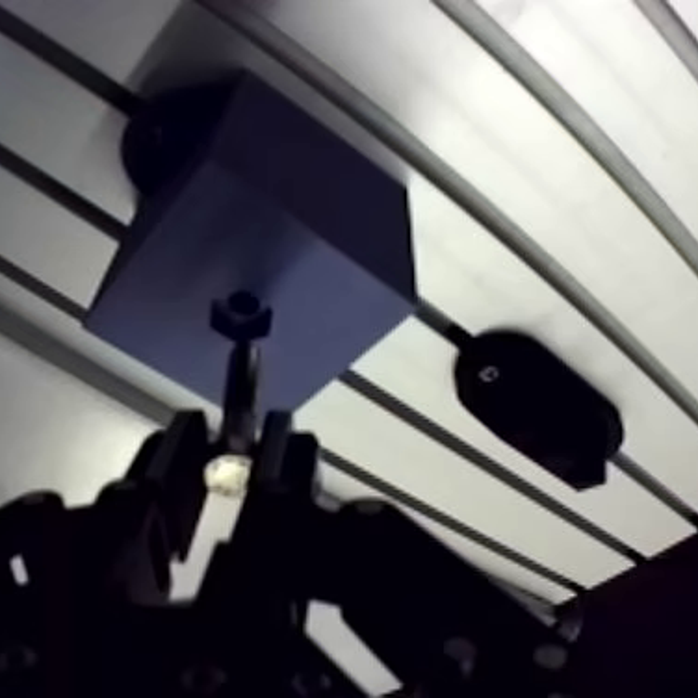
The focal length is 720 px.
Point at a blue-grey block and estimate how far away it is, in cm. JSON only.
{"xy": [271, 216], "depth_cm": 18.4}
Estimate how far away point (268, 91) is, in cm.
22.2
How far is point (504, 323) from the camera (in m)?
0.298
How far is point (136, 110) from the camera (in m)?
0.235
